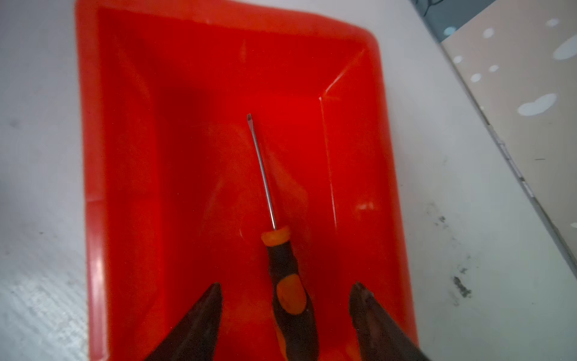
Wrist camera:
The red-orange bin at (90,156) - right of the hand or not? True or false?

False

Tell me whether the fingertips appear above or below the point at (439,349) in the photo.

Above

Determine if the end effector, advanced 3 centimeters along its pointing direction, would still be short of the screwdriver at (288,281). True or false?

False

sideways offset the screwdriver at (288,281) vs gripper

Right 0.2 centimeters

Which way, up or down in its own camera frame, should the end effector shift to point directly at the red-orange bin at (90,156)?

Up

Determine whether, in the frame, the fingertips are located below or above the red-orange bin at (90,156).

Below

